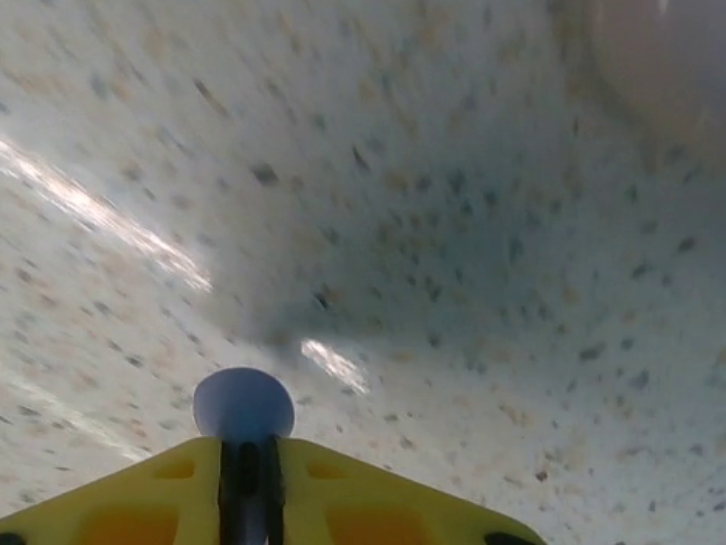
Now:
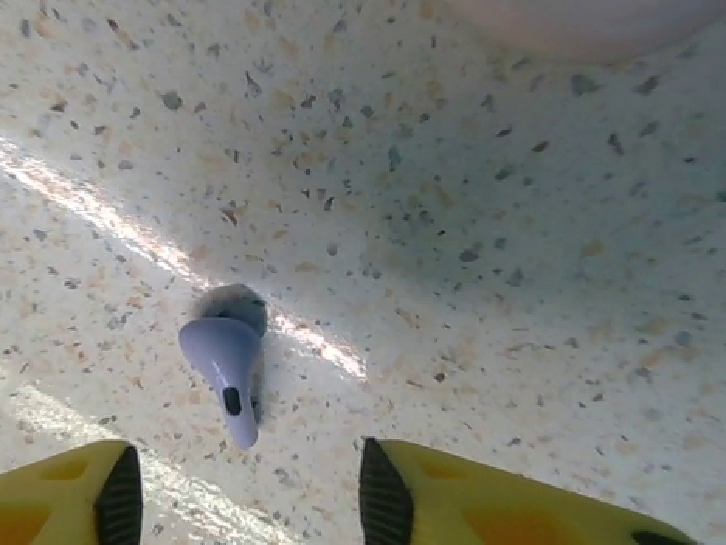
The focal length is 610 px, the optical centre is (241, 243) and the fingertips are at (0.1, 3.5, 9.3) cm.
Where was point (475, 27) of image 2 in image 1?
[628, 110]
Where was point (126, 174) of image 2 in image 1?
[205, 250]
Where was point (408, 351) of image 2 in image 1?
[509, 448]
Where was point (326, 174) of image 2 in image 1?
[437, 262]
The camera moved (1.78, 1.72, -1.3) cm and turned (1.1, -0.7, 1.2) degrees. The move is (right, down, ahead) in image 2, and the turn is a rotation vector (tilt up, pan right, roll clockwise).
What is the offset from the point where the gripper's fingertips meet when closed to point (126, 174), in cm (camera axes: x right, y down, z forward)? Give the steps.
Match in image 1: (205, 250)
Lens distortion: small
With the camera's turn undone = (205, 250) rotated by (-1.1, 0.7, -1.2) degrees = (213, 262)
Parallax in y = 262 - 174 = 88 px
Pixels from centre = 262 - 243 = 19 px
Depth = (focal length * move down - pixels from centre * move ahead) / parallax = (610 * 1.72 - 19 * (-1.3)) / 88 = (1049.2 - (-24.7)) / 88 = 1073.9 / 88 = 12.2 cm
Right of the camera = (x - centre x) * depth / focal length = (126 - 241) * 12.2 / 610 = -2.3 cm
Down from the camera = (y - centre y) * depth / focal length = (174 - 243) * 12.2 / 610 = -1.4 cm
Offset = (right, down, depth) - fingertips = (-2.3, -1.4, 12.2) - (0.1, 3.5, 9.3) = (-2.4, -4.9, 2.9) cm
Between the fingers? no
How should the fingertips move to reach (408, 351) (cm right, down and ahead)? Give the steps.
Match in image 1: (509, 448)
Lens distortion: small
With the camera's turn undone = (509, 448) rotated by (-1.1, 0.7, -1.2) degrees = (524, 456)
Parallax in x = 524 - 408 = 116 px
Pixels from centre = 524 - 241 = 283 px
Depth = (focal length * move right - pixels from centre * move ahead) / parallax = (610 * 1.78 - 283 * (-1.3)) / 116 = (1085.8 - (-367.9)) / 116 = 1453.7 / 116 = 12.5 cm
Right of the camera = (x - centre x) * depth / focal length = (408 - 241) * 12.5 / 610 = 3.4 cm
Down from the camera = (y - centre y) * depth / focal length = (351 - 243) * 12.5 / 610 = 2.2 cm
Offset = (right, down, depth) - fingertips = (3.4, 2.2, 12.5) - (0.1, 3.5, 9.3) = (3.3, -1.3, 3.2) cm
Between the fingers? no
